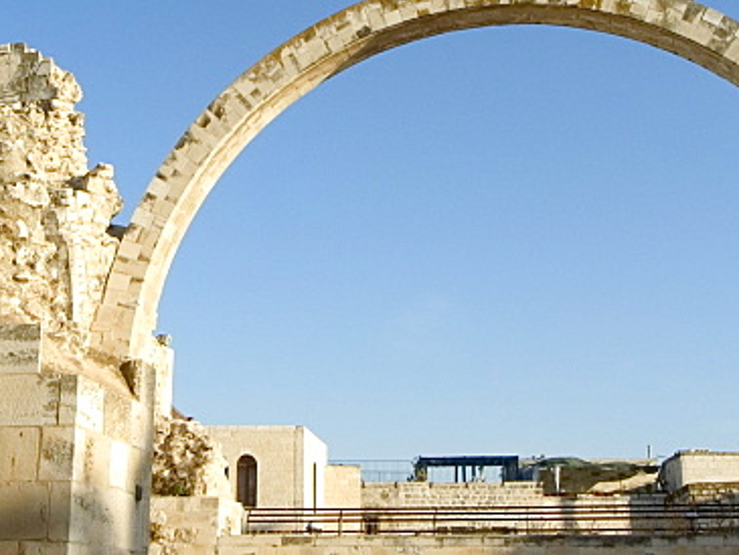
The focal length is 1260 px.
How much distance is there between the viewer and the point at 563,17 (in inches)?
468

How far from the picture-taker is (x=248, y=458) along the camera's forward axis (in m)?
29.7

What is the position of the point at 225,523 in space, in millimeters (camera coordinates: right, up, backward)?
(-1578, -2643, -13818)

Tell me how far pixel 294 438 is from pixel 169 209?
736 inches

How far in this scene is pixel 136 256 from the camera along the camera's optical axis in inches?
445

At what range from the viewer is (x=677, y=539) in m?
12.5

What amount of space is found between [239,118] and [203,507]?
14.2 feet

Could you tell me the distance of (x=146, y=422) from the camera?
23.4ft

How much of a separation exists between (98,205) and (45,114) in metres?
2.86

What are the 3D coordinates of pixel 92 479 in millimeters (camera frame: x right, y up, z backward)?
(-1327, -953, -6009)

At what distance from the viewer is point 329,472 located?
97.5 feet

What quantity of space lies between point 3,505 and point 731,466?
21.5 meters

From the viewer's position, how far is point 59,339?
21.2 feet

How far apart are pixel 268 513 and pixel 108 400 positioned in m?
9.52

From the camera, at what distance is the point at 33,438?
5.84 metres

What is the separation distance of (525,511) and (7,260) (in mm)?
9743

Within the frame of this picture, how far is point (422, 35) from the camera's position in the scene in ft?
39.9

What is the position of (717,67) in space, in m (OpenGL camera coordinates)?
(3.22, 1.96, -11.86)
